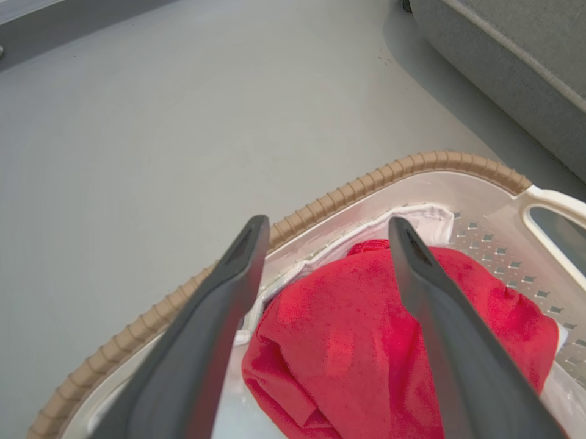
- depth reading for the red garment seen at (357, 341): 0.18 m
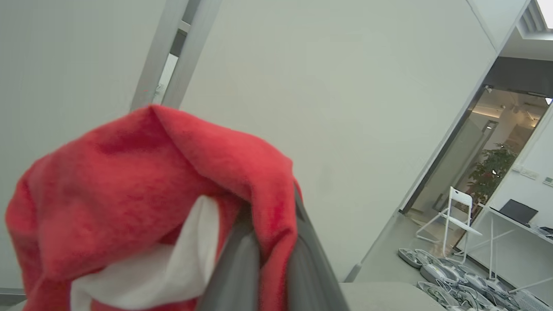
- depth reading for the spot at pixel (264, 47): 0.57 m
